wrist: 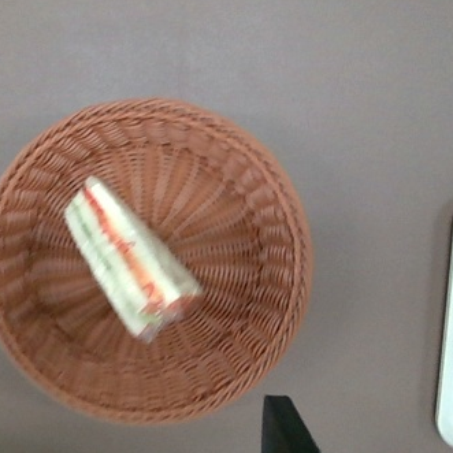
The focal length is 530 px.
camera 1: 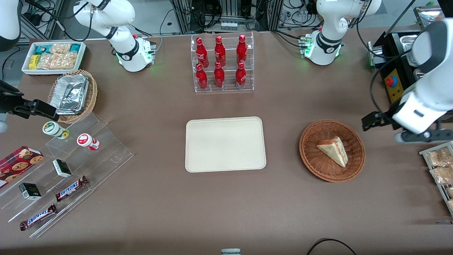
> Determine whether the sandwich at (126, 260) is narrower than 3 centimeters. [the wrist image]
no
